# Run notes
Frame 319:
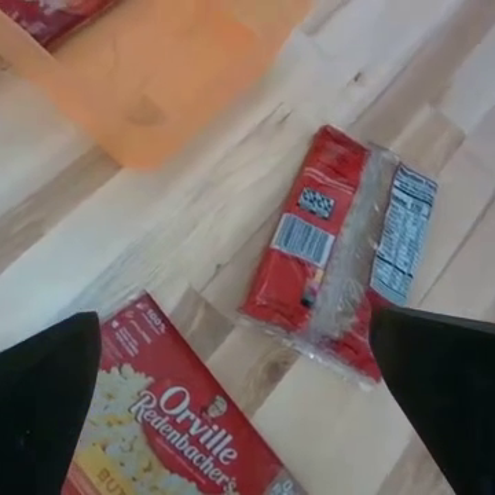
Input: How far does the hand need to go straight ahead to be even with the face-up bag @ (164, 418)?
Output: about 12.0 centimetres
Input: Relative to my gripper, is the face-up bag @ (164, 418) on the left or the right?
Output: left
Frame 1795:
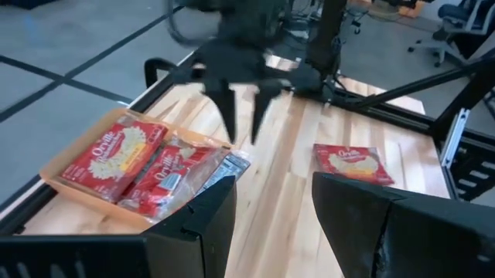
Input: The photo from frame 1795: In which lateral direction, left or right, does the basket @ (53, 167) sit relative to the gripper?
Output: left
